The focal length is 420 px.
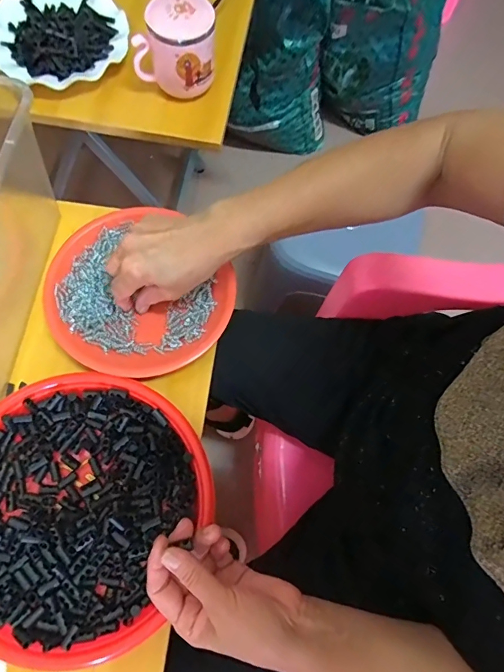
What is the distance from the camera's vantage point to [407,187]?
14.58 inches

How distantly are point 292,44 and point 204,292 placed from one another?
0.752 m

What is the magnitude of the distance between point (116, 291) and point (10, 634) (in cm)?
30.8

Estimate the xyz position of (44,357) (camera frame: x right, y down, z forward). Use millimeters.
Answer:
(-216, 23, 423)

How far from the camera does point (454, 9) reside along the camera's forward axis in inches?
70.89

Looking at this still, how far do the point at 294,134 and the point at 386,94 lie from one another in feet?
0.818

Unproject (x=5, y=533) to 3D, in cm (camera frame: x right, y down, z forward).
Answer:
(-21.6, 17.4, 34.4)

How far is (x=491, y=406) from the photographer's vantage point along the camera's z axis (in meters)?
0.297

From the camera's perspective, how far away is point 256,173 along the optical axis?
1.191 meters

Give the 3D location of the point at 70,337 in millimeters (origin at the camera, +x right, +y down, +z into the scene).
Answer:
(-185, 3, 415)

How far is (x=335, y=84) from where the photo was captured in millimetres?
1150

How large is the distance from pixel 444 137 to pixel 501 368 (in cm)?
17.9

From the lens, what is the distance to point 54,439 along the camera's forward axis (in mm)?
381

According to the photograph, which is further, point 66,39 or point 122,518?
point 66,39

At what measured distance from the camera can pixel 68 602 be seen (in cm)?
32.9

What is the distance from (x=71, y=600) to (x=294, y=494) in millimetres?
336

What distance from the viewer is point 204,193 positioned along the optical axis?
1172 mm

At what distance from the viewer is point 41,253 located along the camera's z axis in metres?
0.477

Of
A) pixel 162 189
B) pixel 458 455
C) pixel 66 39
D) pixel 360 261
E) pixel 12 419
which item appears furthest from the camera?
pixel 162 189

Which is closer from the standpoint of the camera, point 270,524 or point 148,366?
point 148,366

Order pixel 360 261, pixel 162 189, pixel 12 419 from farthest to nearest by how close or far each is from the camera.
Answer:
pixel 162 189 > pixel 360 261 > pixel 12 419

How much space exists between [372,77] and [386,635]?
1.204 metres

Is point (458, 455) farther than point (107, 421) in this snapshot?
No
